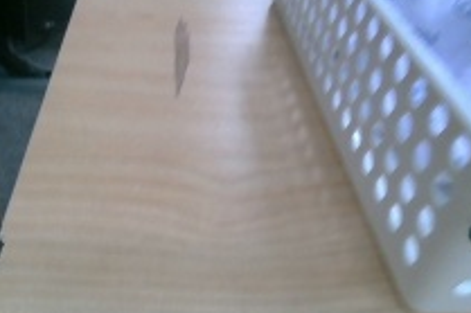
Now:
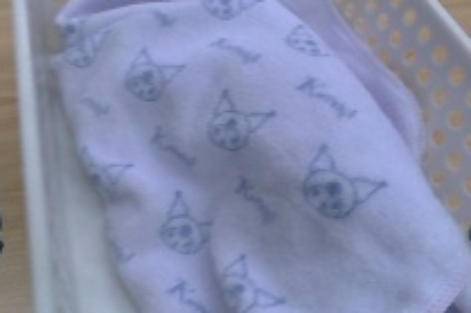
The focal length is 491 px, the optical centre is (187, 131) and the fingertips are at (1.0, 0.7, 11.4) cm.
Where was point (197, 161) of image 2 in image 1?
[440, 35]
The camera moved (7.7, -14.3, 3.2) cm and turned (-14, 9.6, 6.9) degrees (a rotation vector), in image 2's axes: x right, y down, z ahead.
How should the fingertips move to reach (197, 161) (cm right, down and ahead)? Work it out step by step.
Match in image 1: (440, 35)
Lens distortion: small
With the camera's turn undone = (440, 35) rotated by (14, -9.6, -6.9) degrees = (340, -113)
Shift in y = -113 − 161 = -274 px
Pixels from centre = -113 − 131 = -244 px
Depth = (focal length × move down − pixels from centre × move ahead) ÷ shift = (491 × (-14.3) − (-244) × 3.2) ÷ (-274) = (-7021.3 − (-780.8)) ÷ (-274) = -6240.5 ÷ (-274) = 22.8 cm
Right of the camera = (x − centre x) × depth ÷ focal length = (197 − 187) × 22.8 ÷ 491 = 0.5 cm
Down from the camera = (y − centre y) × depth ÷ focal length = (161 − 131) × 22.8 ÷ 491 = 1.4 cm
Offset = (right, down, depth) − fingertips = (0.5, 1.4, 22.8) − (1.0, 0.7, 11.4) = (-0.5, 0.7, 11.4) cm
Between the fingers? no
